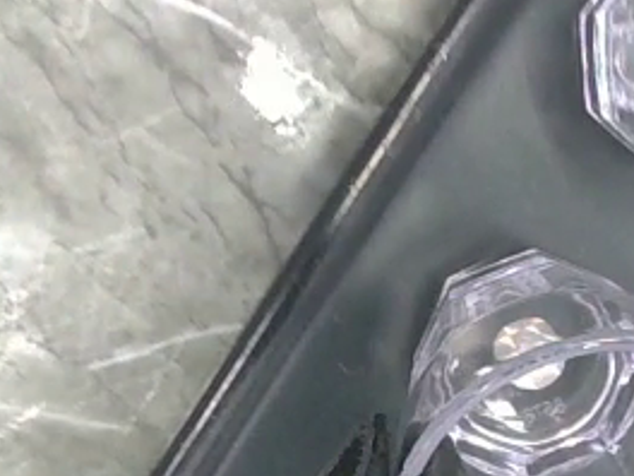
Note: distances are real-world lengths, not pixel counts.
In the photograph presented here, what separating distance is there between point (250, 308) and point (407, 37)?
6.1cm

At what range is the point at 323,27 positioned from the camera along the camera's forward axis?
0.600 feet

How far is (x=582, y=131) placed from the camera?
0.193 meters

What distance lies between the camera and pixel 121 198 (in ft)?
0.604

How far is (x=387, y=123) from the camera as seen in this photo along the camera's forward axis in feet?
0.549

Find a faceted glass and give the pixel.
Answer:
(606,455)

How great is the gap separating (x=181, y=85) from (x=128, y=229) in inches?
1.13

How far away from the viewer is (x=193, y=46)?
18.1cm

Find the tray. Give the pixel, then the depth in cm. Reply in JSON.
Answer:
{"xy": [474, 119], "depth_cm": 19.0}

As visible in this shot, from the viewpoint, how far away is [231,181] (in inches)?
7.33

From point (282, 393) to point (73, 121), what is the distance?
0.216 feet

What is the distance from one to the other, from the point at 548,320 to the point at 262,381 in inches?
2.39

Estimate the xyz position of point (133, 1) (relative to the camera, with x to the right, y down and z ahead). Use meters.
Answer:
(-0.032, -0.041, 0.178)

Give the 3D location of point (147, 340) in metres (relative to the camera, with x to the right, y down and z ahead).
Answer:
(-0.033, 0.020, 0.190)

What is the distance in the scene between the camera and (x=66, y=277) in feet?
0.608

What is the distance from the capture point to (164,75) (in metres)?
0.181
